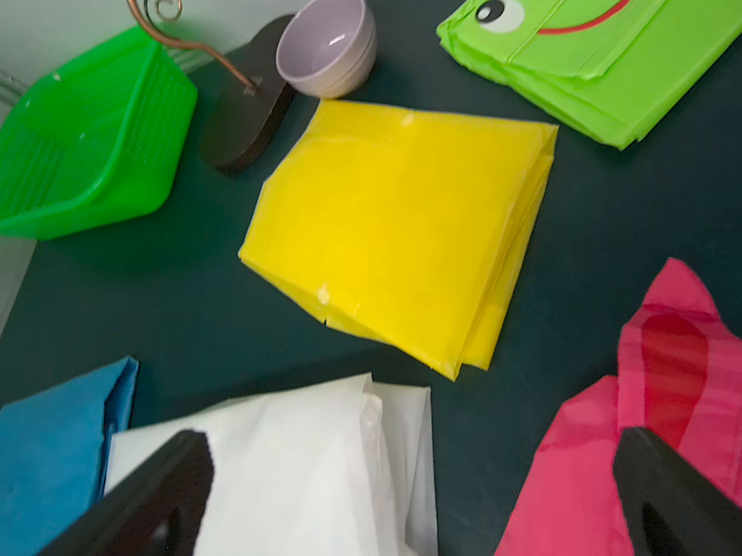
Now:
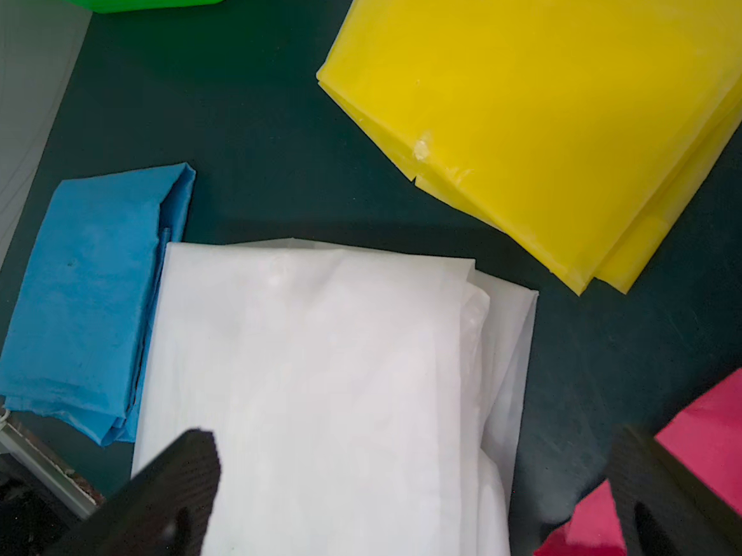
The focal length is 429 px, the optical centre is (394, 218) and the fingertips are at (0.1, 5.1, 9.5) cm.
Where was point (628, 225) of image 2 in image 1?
[474, 315]
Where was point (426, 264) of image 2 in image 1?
[333, 387]
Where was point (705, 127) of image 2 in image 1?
[505, 234]
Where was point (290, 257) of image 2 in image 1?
[224, 414]
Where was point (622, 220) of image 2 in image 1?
[469, 313]
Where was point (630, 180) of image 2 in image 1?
[467, 283]
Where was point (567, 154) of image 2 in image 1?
[424, 273]
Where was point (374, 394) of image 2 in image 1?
[304, 516]
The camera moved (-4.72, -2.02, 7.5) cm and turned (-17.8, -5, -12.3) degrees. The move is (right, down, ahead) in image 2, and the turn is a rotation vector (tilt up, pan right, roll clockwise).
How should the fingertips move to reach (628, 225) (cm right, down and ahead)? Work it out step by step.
Match in image 1: (474, 315)
Lens distortion: small
Corrected for the turn = (474, 315) rotated by (17.8, 5, 12.3) degrees = (502, 200)
Disparity in x = 502 - 628 = -126 px
Pixels from centre = 502 - 394 = 108 px
Depth = (focal length · move right - pixels from centre · move ahead) / disparity = (429 · (-4.72) - 108 · 7.5) / (-126) = (-2024.88 - 810) / (-126) = -2834.88 / (-126) = 22.5 cm
Right of the camera = (x - centre x) · depth / focal length = (628 - 394) · 22.5 / 429 = 12.3 cm
Down from the camera = (y - centre y) · depth / focal length = (225 - 218) · 22.5 / 429 = 0.4 cm
From the fingertips = (right, down, depth) - fingertips = (12.3, 0.4, 22.5) - (0.1, 5.1, 9.5) = (12.2, -4.7, 13.0) cm
Between the fingers? no
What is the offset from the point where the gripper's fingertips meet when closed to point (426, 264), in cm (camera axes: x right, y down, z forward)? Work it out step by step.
Match in image 1: (333, 387)
Lens distortion: small
Corrected for the turn = (333, 387) rotated by (17.8, 5, 12.3) degrees = (355, 234)
Disparity in x = 355 - 426 = -71 px
Pixels from centre = 355 - 394 = -39 px
Depth = (focal length · move right - pixels from centre · move ahead) / disparity = (429 · (-4.72) - (-39) · 7.5) / (-71) = (-2024.88 - (-292.5)) / (-71) = -1732.38 / (-71) = 24.4 cm
Right of the camera ≈ 1.8 cm
Down from the camera ≈ 2.4 cm
From the fingertips = (right, down, depth) - fingertips = (1.8, 2.4, 24.4) - (0.1, 5.1, 9.5) = (1.7, -2.7, 14.9) cm
Between the fingers? no
